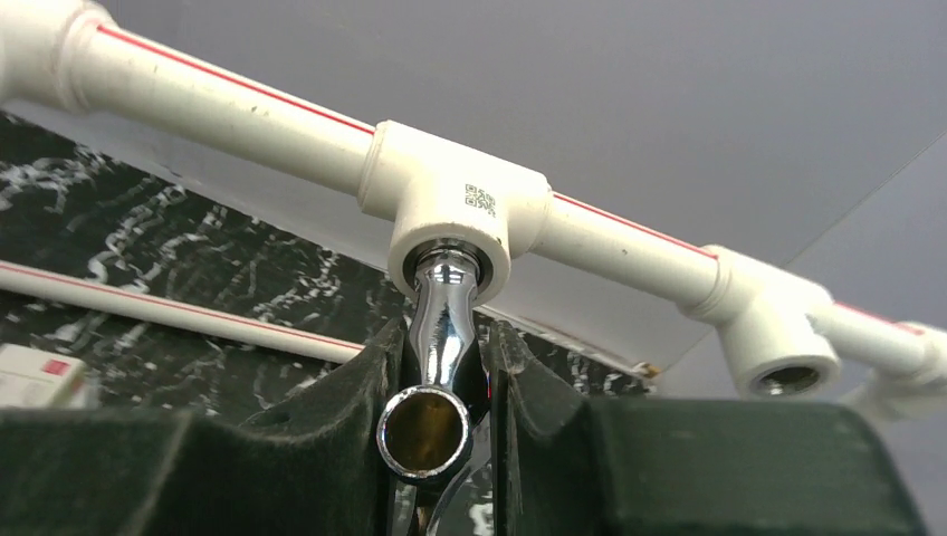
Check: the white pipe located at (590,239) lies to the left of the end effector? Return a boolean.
false
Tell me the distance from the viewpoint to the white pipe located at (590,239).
17.8cm
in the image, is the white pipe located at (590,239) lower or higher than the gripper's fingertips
higher
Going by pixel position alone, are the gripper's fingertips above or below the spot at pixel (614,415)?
above
